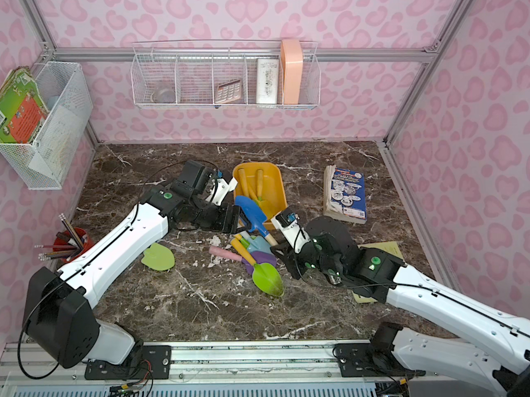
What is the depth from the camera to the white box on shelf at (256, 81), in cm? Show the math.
Opposite edges: (256, 104), (257, 58)
True size ≈ 13.7 cm
Apparent size = √((257 - 256)² + (104 - 58)²) = 46 px
Focal length ≈ 310 px
Depth = focal length × true size / apparent size = 310 × 13.7 / 46 = 92.3 cm
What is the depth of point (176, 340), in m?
0.786
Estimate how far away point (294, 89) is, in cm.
90.3
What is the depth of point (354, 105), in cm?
115.0
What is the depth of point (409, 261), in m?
0.917
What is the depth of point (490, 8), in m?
0.802
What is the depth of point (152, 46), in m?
0.963
